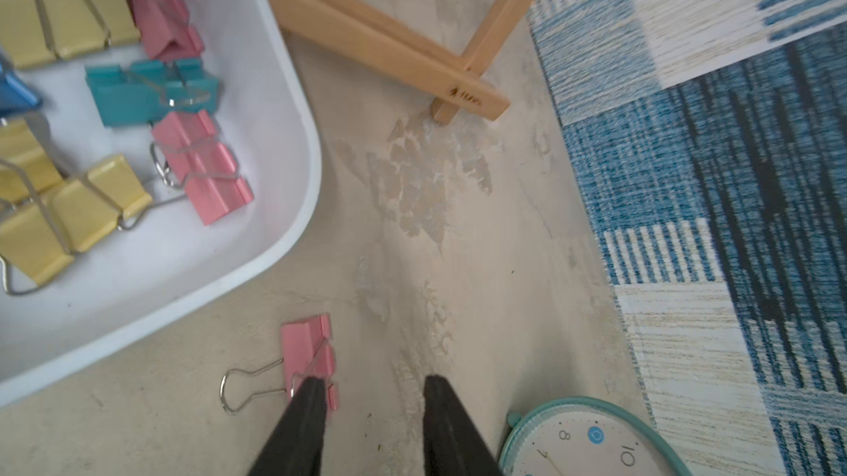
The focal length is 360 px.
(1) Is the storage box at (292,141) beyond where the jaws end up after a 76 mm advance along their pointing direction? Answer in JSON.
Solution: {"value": true}
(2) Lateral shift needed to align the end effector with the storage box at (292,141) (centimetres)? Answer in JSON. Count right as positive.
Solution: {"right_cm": -4.2}
